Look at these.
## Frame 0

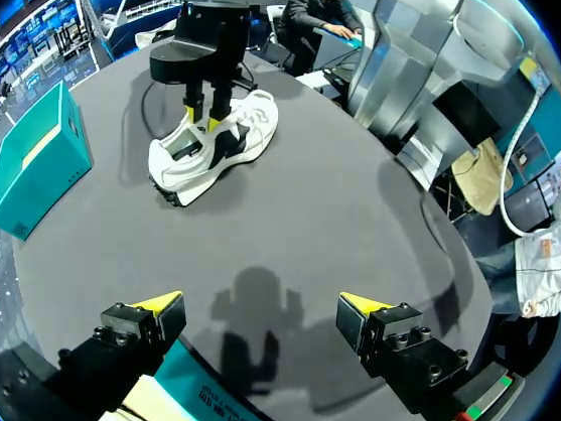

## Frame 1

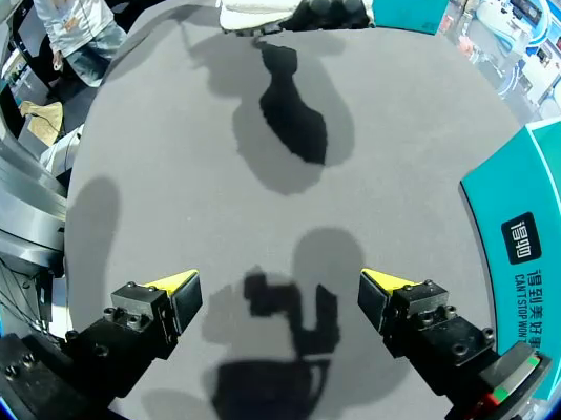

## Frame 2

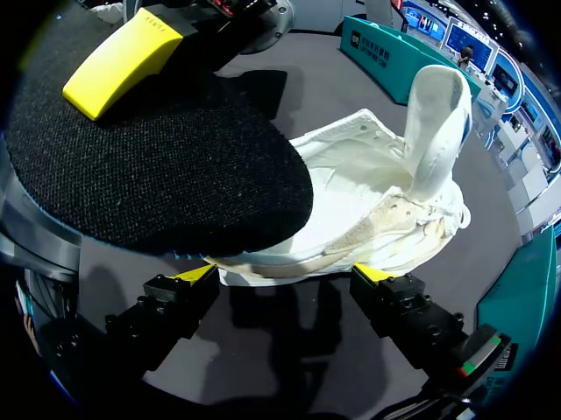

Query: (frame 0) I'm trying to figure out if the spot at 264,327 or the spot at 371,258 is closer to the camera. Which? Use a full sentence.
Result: Of the spot at 264,327 and the spot at 371,258, the shallower in depth is the spot at 264,327.
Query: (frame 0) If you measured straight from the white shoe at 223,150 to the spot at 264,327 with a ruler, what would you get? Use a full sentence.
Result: Measured point to point, the white shoe at 223,150 and the spot at 264,327 are 28.6 cm apart.
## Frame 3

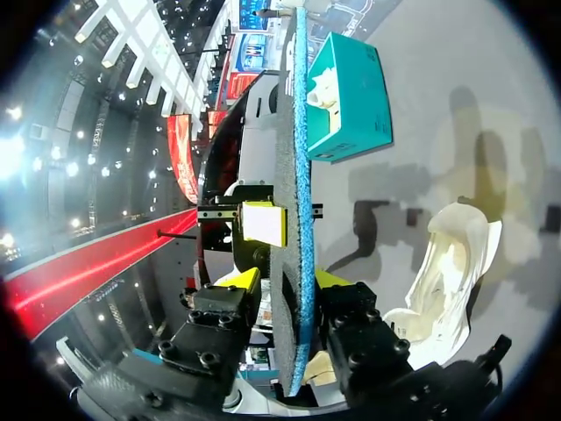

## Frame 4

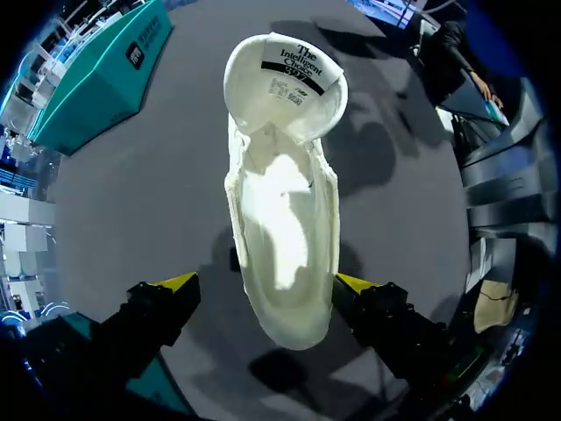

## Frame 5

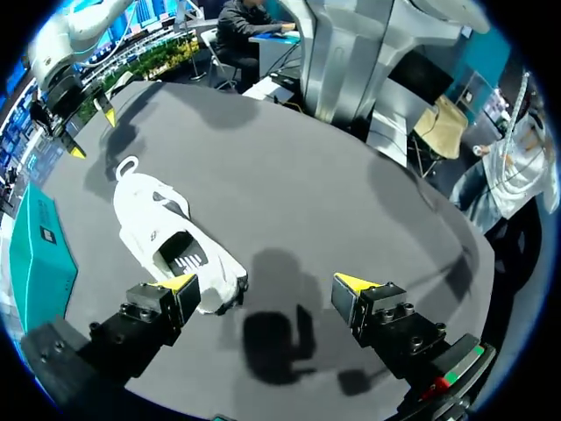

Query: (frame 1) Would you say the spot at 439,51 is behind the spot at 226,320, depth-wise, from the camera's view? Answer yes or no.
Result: yes
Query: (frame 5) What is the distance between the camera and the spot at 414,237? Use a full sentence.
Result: The z-distance from the camera to the spot at 414,237 is 28.4 cm.
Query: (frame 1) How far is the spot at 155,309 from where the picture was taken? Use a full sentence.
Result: Measured from the camera, the spot at 155,309 is 6.6 cm away.
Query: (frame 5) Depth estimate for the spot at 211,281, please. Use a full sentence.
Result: Along the camera's viewing axis, the spot at 211,281 is 16.3 cm out.
